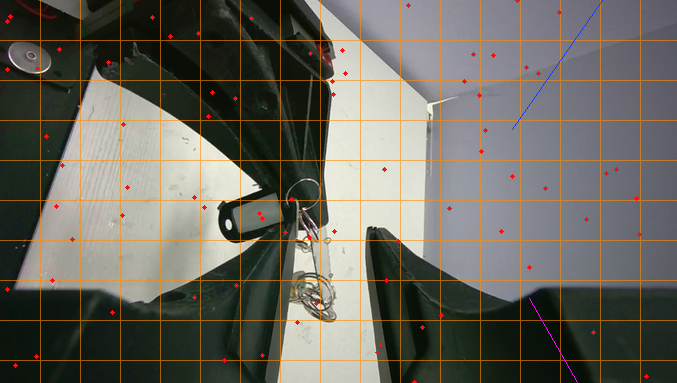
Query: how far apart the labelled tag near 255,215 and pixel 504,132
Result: 786 mm
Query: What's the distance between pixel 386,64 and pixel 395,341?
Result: 800 mm
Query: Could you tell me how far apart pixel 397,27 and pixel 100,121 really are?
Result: 586 mm
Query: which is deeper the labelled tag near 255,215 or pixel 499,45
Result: Pixel 499,45
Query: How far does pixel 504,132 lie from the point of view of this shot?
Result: 809 mm
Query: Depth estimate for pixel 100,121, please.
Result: 355 mm
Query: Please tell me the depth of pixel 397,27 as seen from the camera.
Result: 719 mm
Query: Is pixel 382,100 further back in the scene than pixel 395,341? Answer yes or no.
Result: Yes
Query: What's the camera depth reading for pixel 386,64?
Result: 804 mm
